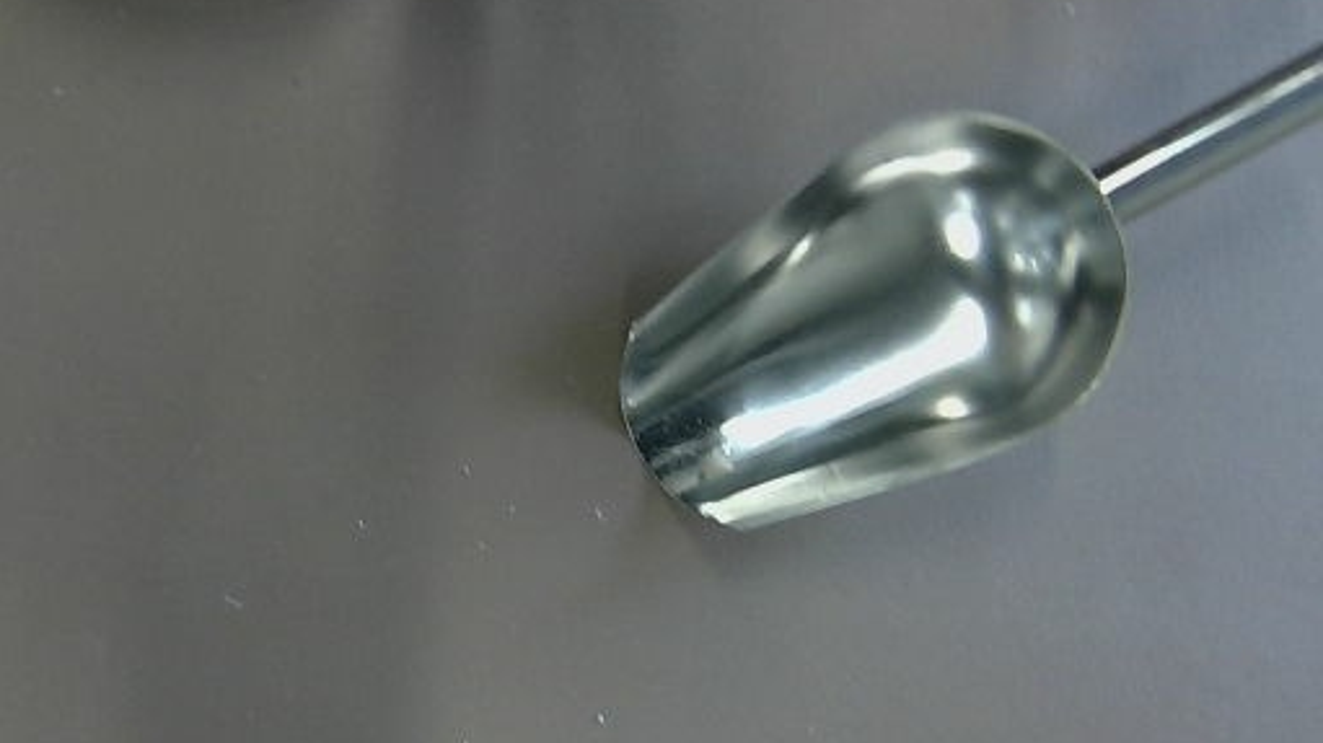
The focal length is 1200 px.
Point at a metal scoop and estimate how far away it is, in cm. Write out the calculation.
Position in the image: (912, 314)
Edges: (904, 124), (1074, 402)
Span in the image = √((1074 - 904)² + (402 - 124)²) = 326 px
True span ≈ 9.4 cm
Distance = focal length · true span / span in the image = 1200 · 9.4 / 326 = 34.6 cm
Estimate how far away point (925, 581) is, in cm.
37.6
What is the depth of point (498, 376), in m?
0.383
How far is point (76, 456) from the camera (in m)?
0.383
